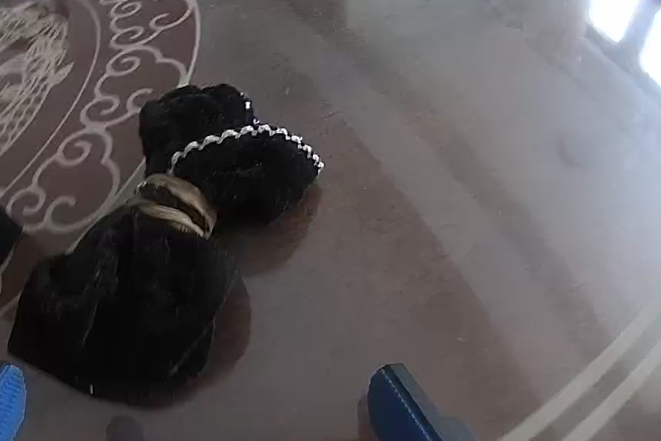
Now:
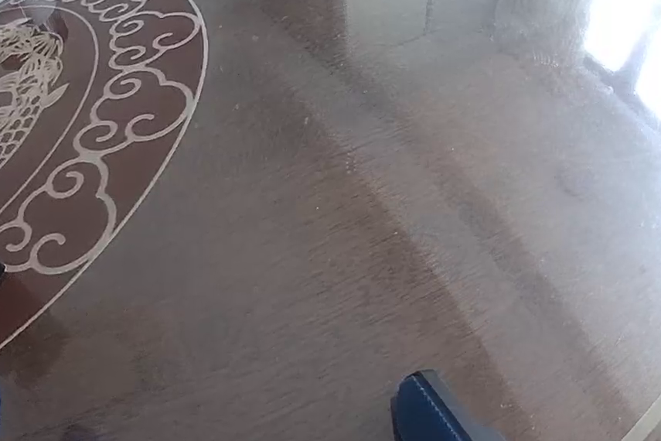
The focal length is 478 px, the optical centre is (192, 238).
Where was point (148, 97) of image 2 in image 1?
[147, 73]
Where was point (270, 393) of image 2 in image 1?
[253, 325]
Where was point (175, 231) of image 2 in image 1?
hidden
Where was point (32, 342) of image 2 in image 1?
hidden
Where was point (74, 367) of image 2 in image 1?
hidden
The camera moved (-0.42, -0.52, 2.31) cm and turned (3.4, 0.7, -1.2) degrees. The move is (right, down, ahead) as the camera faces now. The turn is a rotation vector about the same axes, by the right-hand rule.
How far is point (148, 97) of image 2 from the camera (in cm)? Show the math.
Same point in image 1: (147, 73)
Lens distortion: too large to triangulate
Estimated depth ≈ 19.6 cm
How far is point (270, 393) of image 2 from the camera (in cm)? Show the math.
Same point in image 1: (253, 325)
Lens distortion: too large to triangulate
Estimated depth ≈ 12.1 cm
